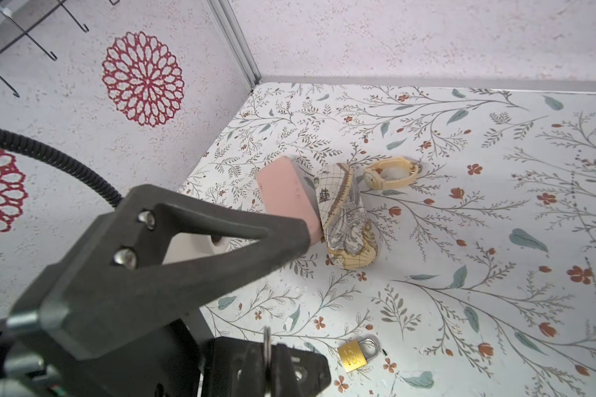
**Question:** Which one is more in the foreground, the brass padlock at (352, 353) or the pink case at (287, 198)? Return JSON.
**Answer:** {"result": "brass padlock"}

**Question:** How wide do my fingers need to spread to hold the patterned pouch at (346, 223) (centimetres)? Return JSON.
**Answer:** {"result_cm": 5.8}

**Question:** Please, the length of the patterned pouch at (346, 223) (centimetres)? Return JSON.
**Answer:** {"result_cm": 15.3}

